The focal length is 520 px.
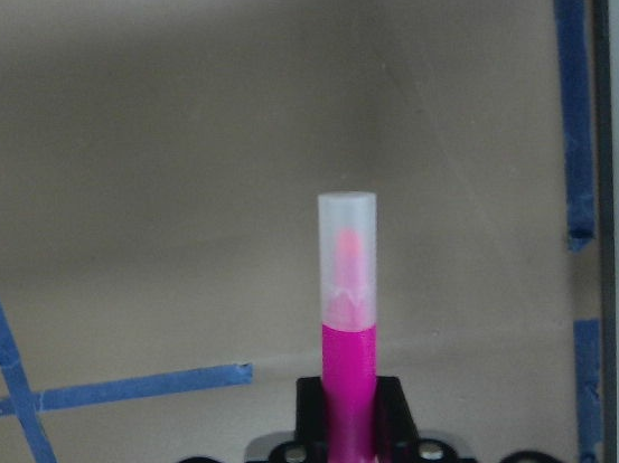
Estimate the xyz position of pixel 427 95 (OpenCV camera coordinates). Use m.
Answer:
(0.042, -0.049, 0.184)

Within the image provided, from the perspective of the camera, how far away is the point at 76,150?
0.638 feet

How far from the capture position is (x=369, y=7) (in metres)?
0.18

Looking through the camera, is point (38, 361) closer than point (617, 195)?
No

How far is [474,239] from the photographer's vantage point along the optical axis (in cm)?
19.9

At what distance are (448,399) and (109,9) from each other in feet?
0.66

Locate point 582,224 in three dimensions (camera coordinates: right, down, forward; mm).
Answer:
(103, -3, 194)

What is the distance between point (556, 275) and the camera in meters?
0.20

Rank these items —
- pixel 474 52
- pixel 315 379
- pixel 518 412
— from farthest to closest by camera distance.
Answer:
1. pixel 518 412
2. pixel 474 52
3. pixel 315 379

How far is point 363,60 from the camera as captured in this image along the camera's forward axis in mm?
181

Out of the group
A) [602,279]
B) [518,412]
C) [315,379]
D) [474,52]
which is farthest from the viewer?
[518,412]

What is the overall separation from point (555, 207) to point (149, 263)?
0.16 meters

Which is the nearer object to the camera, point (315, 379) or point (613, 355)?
point (315, 379)

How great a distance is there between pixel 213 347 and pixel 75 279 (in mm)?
62

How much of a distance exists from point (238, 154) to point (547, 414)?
0.17 m

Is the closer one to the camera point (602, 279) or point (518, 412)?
point (602, 279)

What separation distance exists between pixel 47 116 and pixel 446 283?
164mm

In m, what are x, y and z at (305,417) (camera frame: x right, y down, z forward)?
(-0.001, 0.048, 0.134)

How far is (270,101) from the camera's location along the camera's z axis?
0.19 metres

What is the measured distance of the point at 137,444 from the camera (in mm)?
233

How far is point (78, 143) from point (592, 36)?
18.7cm

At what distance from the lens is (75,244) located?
0.675ft

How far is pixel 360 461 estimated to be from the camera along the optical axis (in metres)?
0.14
